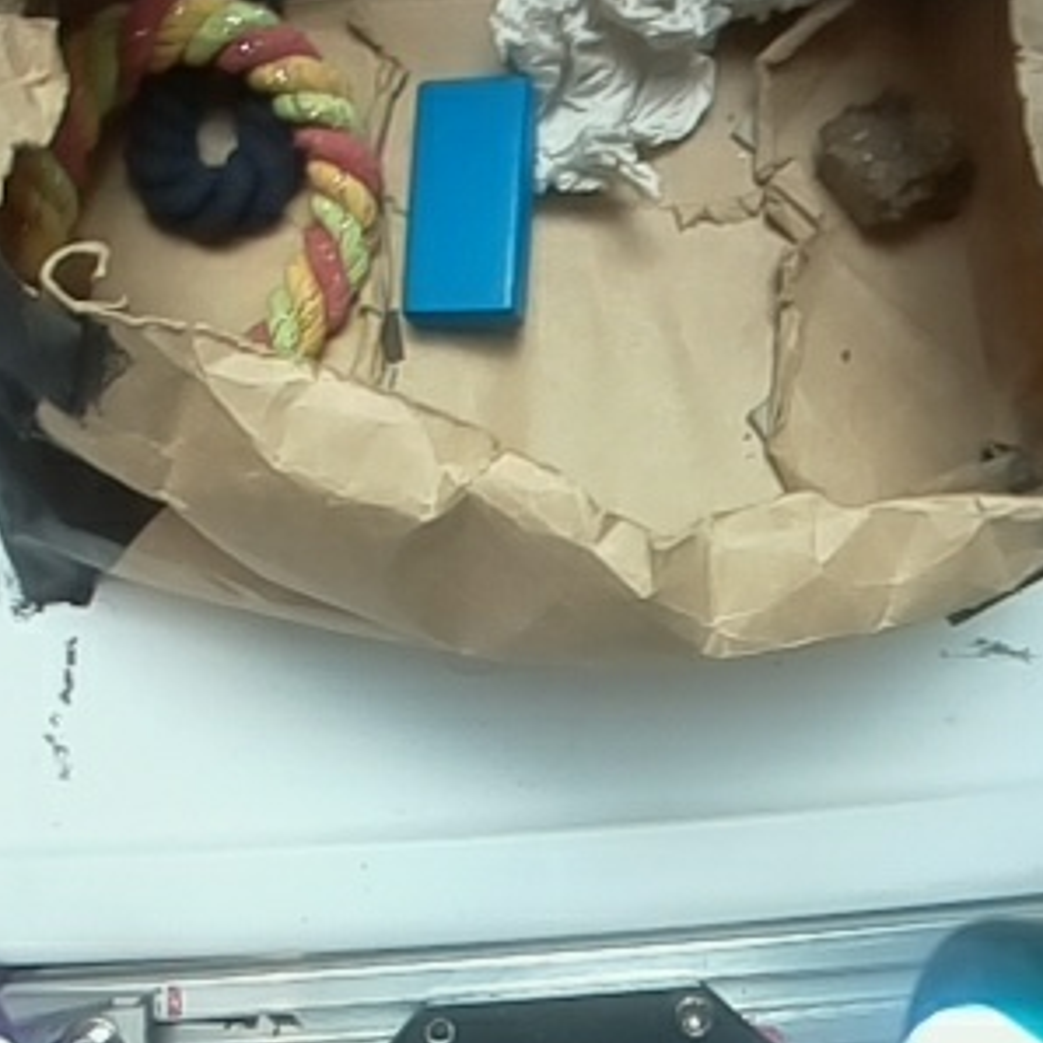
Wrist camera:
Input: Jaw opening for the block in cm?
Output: 3.0 cm.
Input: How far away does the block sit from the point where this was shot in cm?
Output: 29.0 cm.
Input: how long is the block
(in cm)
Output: 6.5 cm.
